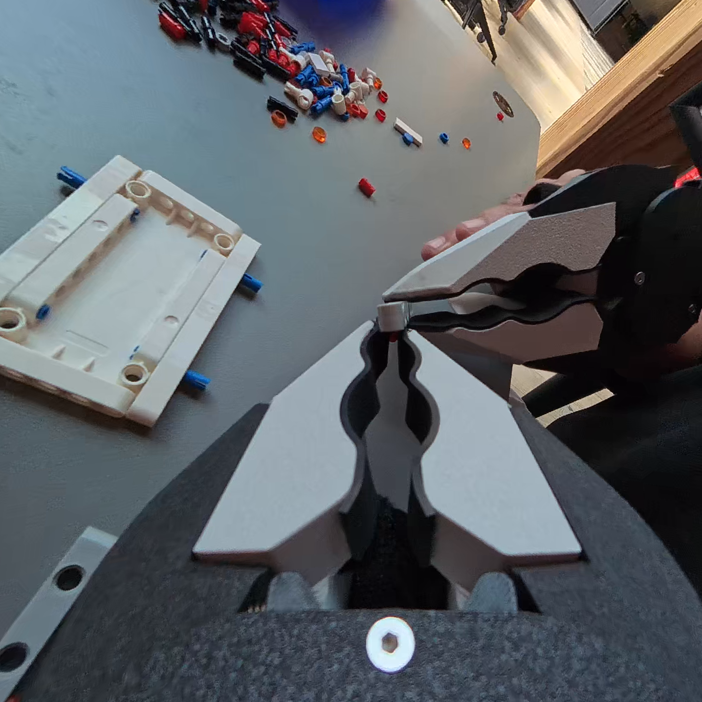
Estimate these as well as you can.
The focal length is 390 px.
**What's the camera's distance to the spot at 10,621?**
It's about 9.9 cm away.

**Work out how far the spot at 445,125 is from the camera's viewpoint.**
The depth is 33.9 cm.

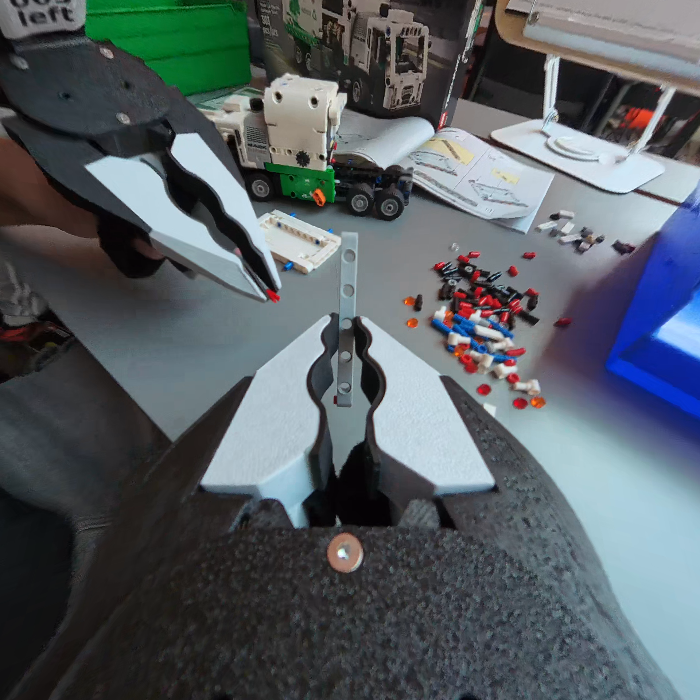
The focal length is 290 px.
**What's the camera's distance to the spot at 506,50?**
It's about 106.8 cm away.

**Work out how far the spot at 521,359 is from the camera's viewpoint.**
The depth is 22.6 cm.

